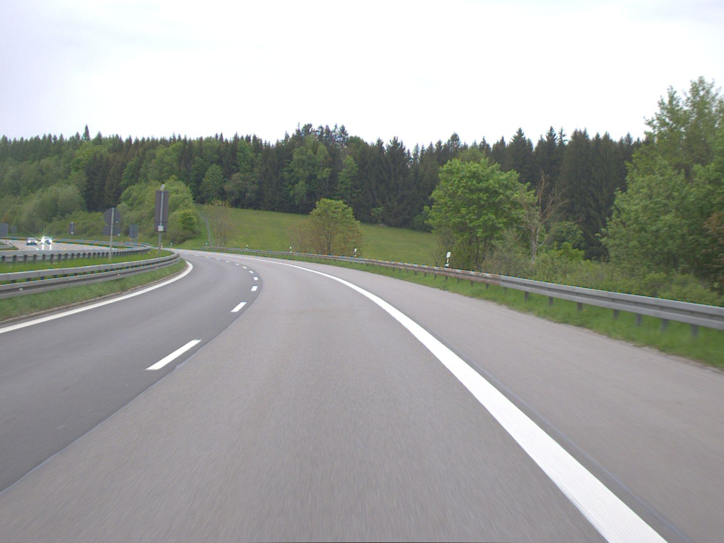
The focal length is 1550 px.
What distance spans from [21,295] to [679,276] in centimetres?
2186

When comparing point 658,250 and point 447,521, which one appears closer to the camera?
point 447,521

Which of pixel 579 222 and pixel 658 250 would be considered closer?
pixel 658 250

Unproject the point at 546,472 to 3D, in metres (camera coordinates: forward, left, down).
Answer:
(10.64, -1.27, 1.37)

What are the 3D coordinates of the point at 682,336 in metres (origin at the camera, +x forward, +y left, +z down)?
(23.70, -4.91, 0.99)

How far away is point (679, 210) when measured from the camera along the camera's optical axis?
48.6 m

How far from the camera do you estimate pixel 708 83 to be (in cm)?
5632

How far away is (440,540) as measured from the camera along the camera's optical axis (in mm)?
8256

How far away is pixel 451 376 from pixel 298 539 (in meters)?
10.6

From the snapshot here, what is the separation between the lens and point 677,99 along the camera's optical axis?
5572 cm

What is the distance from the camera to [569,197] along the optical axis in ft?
259

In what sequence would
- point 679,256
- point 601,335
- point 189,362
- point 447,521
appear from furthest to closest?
1. point 679,256
2. point 601,335
3. point 189,362
4. point 447,521

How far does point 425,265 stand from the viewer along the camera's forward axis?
240 feet

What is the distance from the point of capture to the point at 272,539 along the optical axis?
816 centimetres

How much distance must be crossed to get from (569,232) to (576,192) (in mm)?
2097

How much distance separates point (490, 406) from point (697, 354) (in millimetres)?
7774

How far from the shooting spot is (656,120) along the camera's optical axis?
183ft

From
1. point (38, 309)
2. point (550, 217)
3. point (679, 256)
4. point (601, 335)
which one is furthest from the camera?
point (550, 217)

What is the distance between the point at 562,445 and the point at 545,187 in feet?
223

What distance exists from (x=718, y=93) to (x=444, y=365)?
127 feet

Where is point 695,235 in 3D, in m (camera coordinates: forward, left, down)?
(47.28, -10.19, -1.09)

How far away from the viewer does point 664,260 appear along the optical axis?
47.9m

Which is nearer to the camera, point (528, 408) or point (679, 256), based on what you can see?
point (528, 408)
